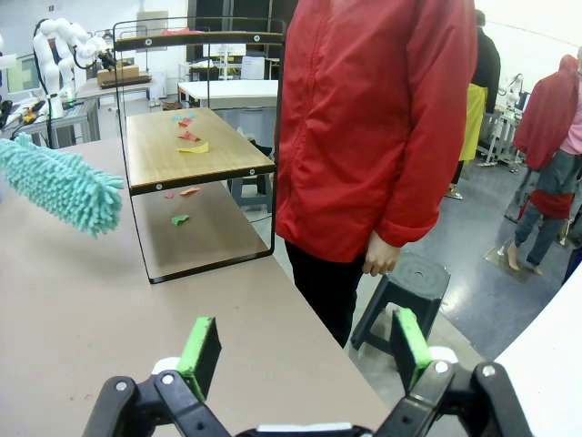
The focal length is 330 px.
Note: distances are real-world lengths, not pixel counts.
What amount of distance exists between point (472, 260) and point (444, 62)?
183.3 cm

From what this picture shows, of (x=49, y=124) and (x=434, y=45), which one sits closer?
(x=434, y=45)

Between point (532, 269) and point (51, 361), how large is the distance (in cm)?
241.4

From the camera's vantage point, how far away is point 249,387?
33.9 cm

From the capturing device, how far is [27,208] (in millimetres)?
717

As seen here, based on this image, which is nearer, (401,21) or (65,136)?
(401,21)

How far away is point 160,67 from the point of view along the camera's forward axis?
360.0cm

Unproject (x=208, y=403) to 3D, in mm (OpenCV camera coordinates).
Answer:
(-83, 190, 320)

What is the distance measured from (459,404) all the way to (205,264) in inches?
18.90

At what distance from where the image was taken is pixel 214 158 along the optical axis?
480 mm

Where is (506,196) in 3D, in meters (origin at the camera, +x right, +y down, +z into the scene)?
(2.112, -0.313, 2.677)

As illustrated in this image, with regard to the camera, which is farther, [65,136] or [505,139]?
[505,139]

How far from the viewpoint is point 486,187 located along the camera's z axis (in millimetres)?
2852

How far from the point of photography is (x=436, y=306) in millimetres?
1157

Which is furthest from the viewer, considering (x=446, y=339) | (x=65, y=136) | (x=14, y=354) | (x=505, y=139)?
(x=505, y=139)

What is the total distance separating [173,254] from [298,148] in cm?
28.9

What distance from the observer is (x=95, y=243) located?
1.900 feet

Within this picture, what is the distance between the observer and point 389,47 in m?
0.425

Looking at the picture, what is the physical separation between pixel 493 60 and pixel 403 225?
2.130 m

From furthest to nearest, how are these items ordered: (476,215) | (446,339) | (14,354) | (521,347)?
(476,215) > (446,339) > (521,347) > (14,354)

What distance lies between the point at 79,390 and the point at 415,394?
0.397 metres

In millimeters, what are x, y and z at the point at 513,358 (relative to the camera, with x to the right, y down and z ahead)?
(368, 209, 417)

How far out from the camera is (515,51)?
9.686 feet
